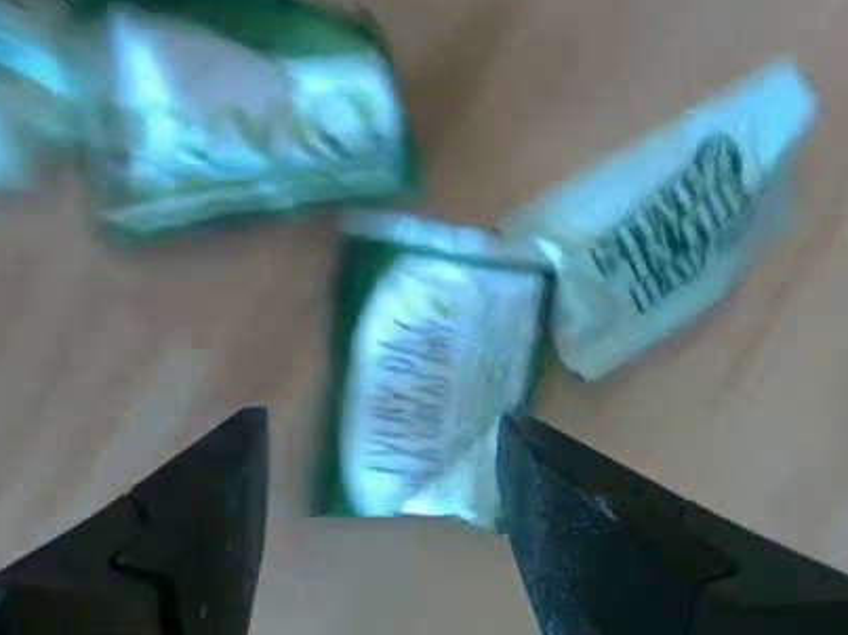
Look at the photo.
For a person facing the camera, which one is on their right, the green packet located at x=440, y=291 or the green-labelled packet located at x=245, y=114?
The green-labelled packet

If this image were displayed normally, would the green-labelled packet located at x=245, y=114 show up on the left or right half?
Left

